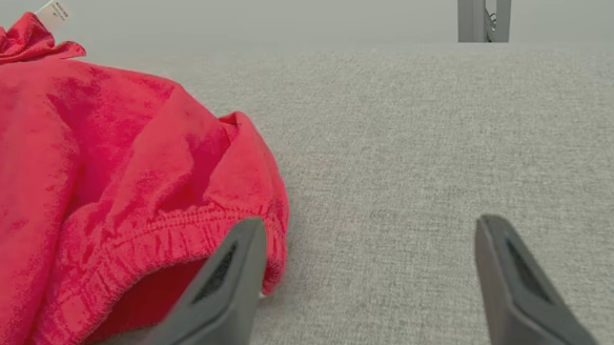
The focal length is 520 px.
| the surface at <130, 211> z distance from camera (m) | 0.172 |
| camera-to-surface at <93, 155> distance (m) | 0.211 |
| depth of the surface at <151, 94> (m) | 0.228 |
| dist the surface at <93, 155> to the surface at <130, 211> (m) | 0.051 |
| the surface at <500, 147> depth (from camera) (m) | 0.245 |
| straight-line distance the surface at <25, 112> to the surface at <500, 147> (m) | 0.204 |
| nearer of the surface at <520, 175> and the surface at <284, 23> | surface at <520, 175> |
